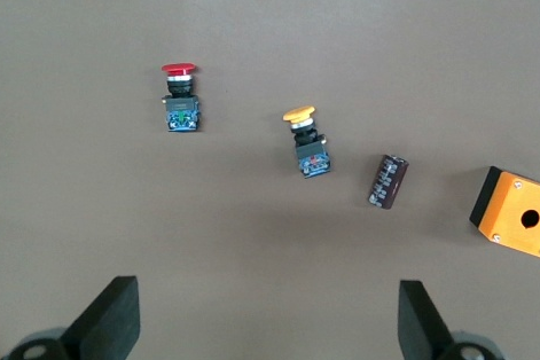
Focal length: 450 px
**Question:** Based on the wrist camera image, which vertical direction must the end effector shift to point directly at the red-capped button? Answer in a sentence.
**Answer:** In image space, the end effector points at the red-capped button after moving up.

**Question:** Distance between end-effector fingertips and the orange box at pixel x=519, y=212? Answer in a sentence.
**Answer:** Right now, the orange box is 41.8 cm from the gripper tips.

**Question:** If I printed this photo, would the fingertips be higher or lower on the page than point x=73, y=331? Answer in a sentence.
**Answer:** The fingertips are higher in the photo.

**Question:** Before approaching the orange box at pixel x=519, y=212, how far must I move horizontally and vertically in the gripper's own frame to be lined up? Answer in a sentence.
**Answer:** In the tool frame, pointing the fingers straight at the orange box at pixel x=519, y=212 calls for a shift of 25.7 cm right and 7.2 cm down.

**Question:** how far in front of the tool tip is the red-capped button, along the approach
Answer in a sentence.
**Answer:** Looking down the gripper's axis, the fingertips are behind the red-capped button by 35.7 cm.

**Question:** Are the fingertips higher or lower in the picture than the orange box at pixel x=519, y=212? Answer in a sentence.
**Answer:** The fingertips are lower in the picture.

